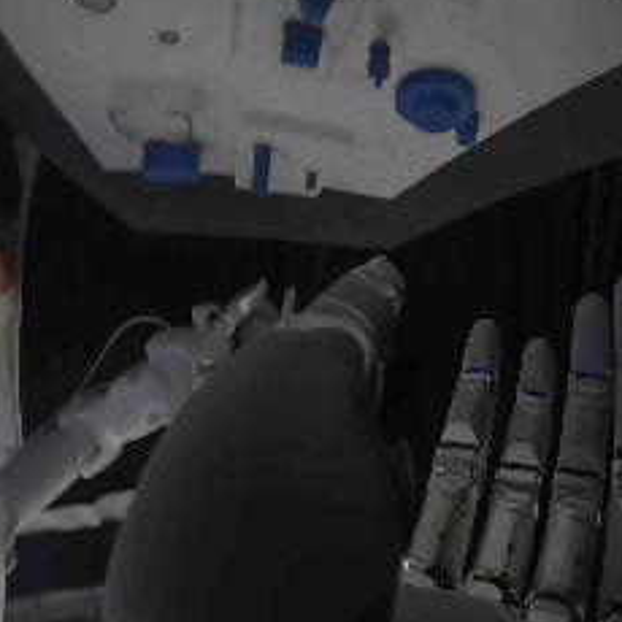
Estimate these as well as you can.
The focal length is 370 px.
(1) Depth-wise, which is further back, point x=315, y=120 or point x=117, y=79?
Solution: The more distant is point x=315, y=120.
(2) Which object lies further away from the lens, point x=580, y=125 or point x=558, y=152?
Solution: I'd go with point x=558, y=152.
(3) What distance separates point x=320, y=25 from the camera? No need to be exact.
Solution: Somewhere near 20 cm.
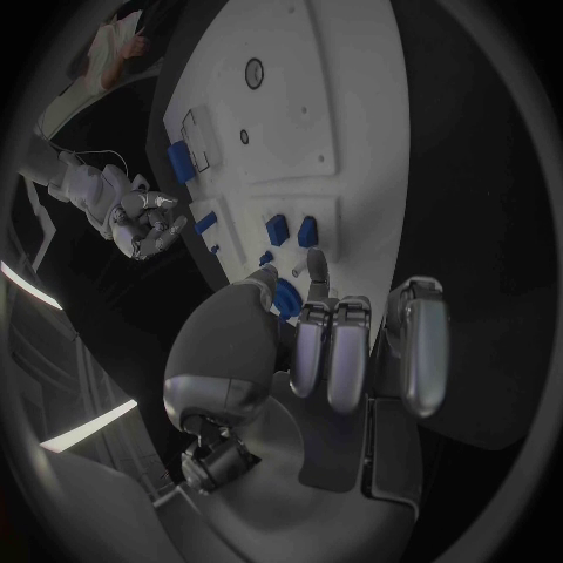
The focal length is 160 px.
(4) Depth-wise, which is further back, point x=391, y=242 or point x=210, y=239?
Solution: The more distant is point x=210, y=239.
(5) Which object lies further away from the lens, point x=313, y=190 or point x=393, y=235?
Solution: I'd go with point x=313, y=190.
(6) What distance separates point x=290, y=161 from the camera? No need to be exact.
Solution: Somewhere near 12 cm.
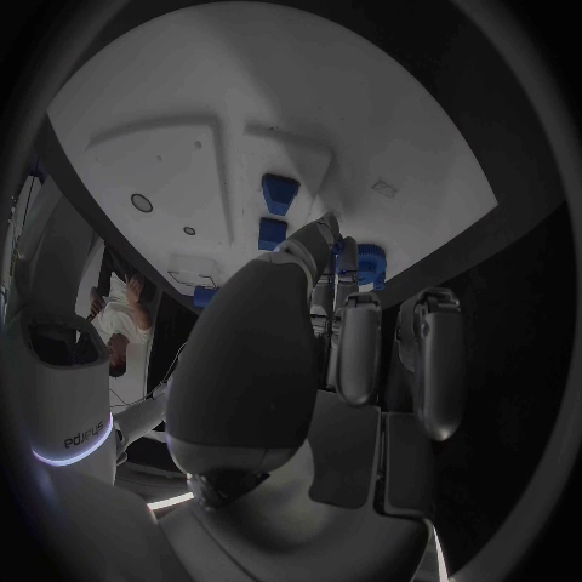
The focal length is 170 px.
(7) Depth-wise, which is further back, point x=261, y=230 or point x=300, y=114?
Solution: The more distant is point x=261, y=230.
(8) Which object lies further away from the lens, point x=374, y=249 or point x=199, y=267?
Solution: I'd go with point x=199, y=267.
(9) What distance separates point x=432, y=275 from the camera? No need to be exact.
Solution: Somewhere near 21 cm.
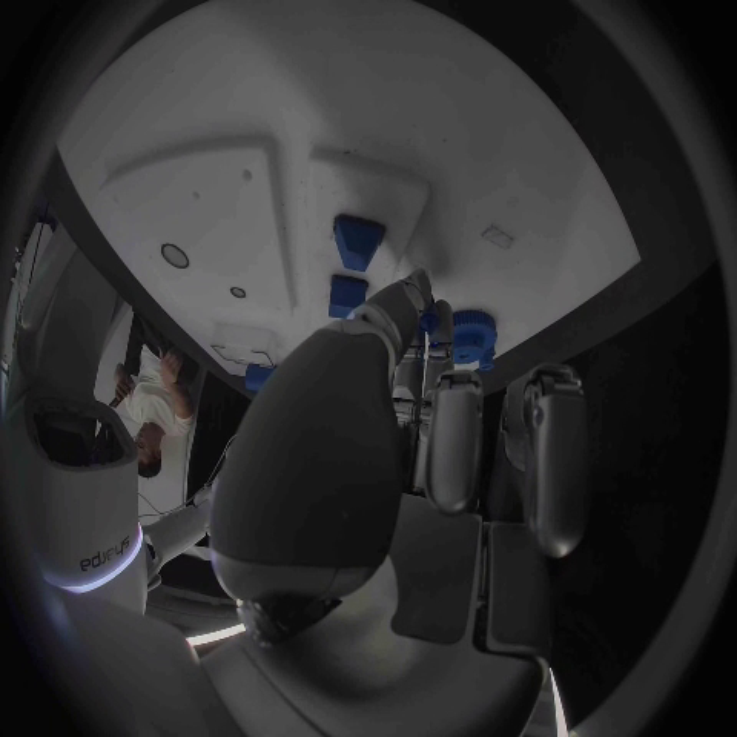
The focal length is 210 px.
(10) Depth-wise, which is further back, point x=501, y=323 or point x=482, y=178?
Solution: The more distant is point x=501, y=323.
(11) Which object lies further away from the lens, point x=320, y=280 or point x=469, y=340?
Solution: I'd go with point x=469, y=340.
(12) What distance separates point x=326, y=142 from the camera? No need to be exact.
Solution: Somewhere near 7 cm.
